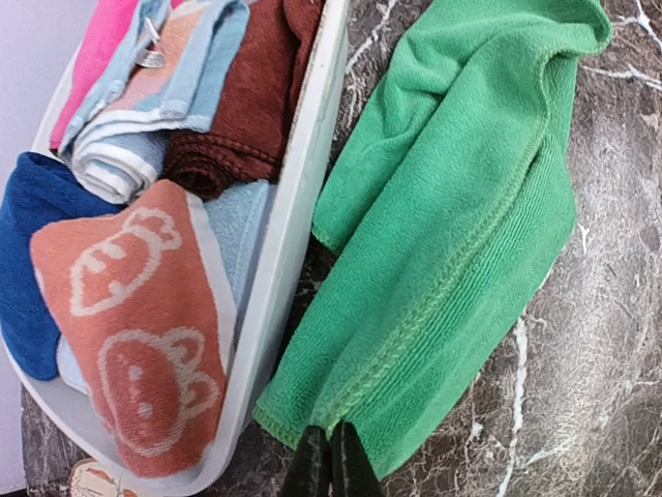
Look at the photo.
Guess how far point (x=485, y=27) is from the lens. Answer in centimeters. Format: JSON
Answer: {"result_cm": 17.0}
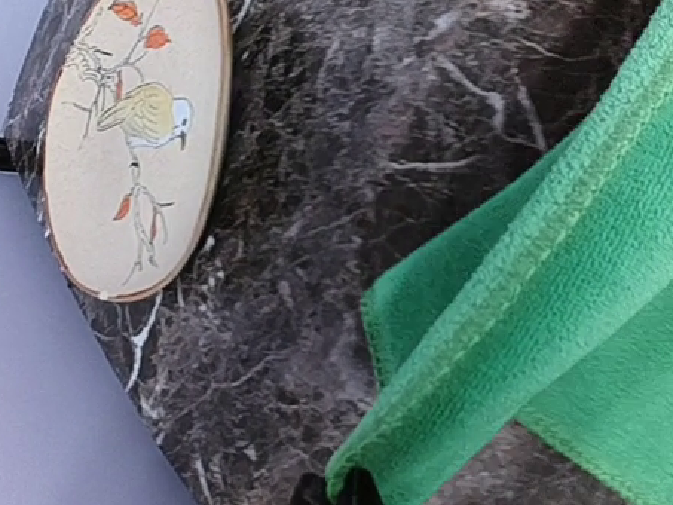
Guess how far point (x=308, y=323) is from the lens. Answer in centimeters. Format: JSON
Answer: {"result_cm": 21.2}
